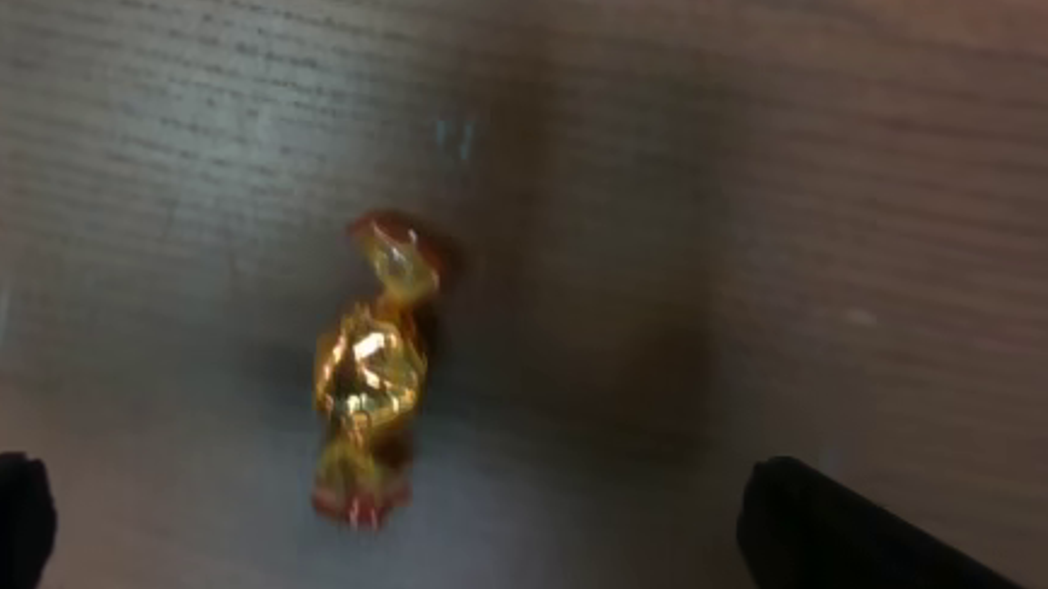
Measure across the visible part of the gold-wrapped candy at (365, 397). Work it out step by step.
True span ~ 6.0 cm
Edge pixels: (343, 520), (399, 216)
Apparent span = sqrt((399 - 343)**2 + (520 - 216)**2) = 309 px
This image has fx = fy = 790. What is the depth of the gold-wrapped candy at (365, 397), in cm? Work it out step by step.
Depth = focal length * true span / apparent span = 790 * 6.0 / 309 = 15.3 cm
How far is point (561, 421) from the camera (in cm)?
15.5
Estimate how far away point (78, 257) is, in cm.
15.5
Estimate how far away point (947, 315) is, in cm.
15.0
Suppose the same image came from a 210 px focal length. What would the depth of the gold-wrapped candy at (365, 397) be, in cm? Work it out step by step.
Depth = focal length * true span / apparent span = 210 * 6.0 / 309 = 4.1 cm
